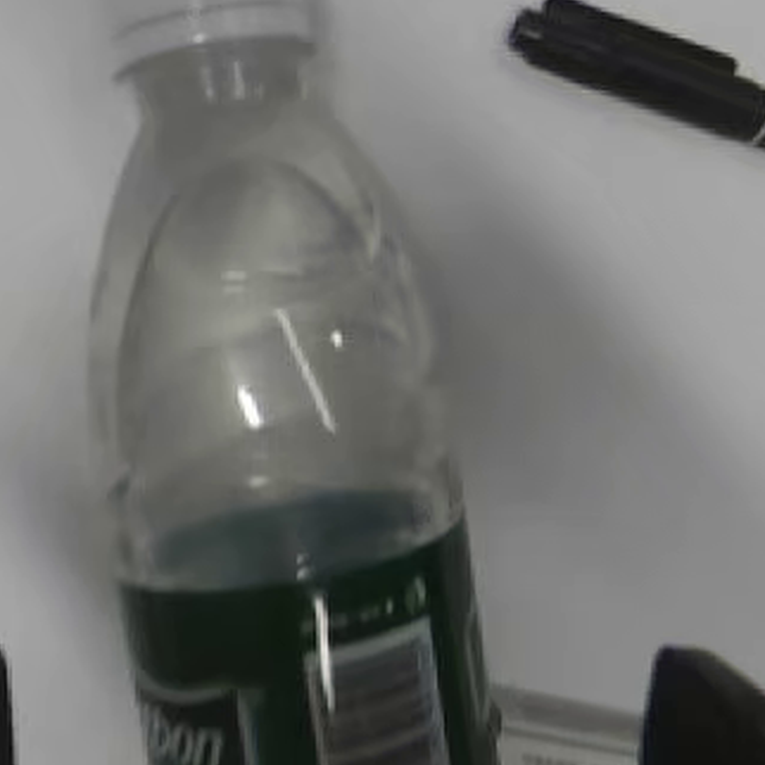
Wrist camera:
Compute the distance between the fingertips and the black pen.
Around 152 millimeters, I'd say.
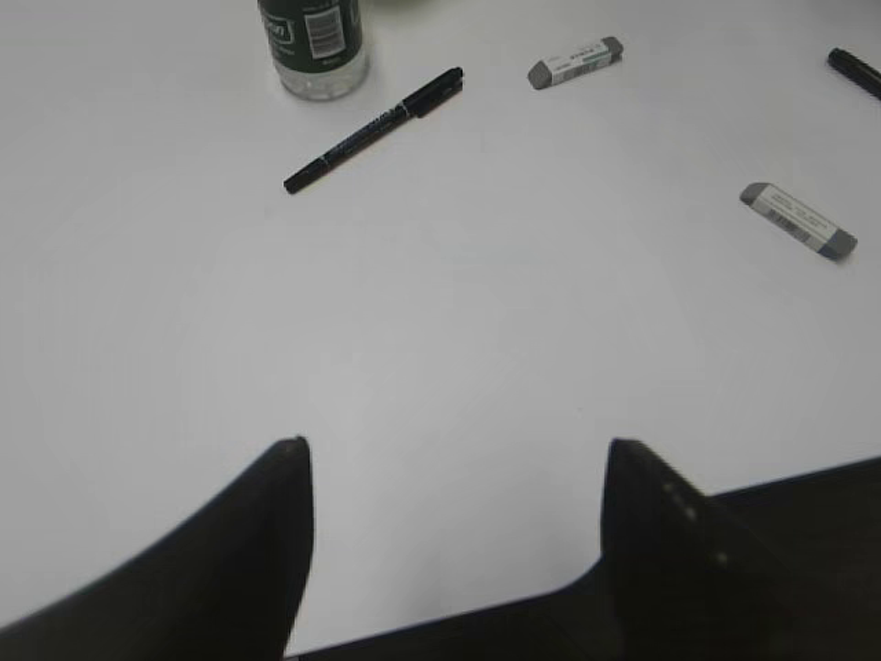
Compute the distance between the fingertips and the black pen at column 445, row 86.
Around 365 millimeters, I'd say.
